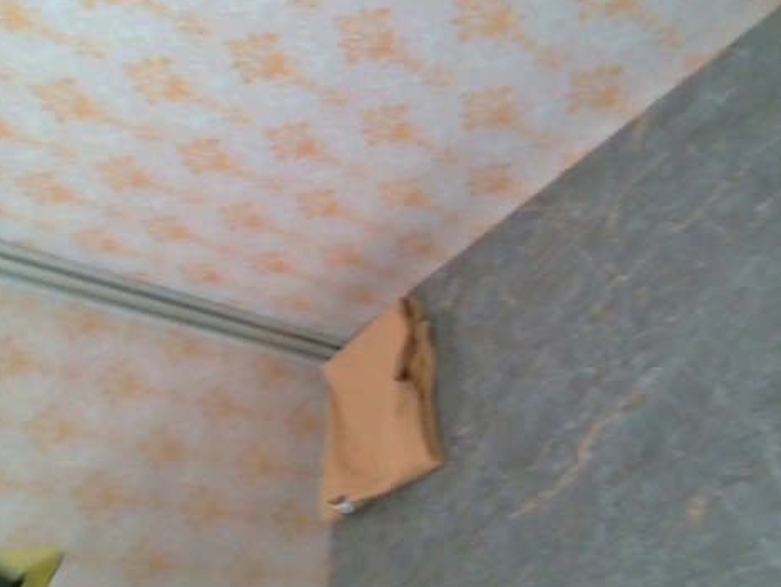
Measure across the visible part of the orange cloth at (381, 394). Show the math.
Physical size: about 20.5 cm
Edge pixels: (381, 316), (381, 493)
Apparent size = 493 - 316 = 177 px
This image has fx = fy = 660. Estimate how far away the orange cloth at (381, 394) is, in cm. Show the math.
Distance = focal length * physical size / apparent size = 660 * 20.5 / 177 = 76.4 cm
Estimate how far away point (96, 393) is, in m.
0.79
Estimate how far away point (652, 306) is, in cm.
50.3
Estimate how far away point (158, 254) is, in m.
0.79
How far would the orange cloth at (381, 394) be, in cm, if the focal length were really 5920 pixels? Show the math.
Distance = focal length * physical size / apparent size = 5920 * 20.5 / 177 = 685.6 cm
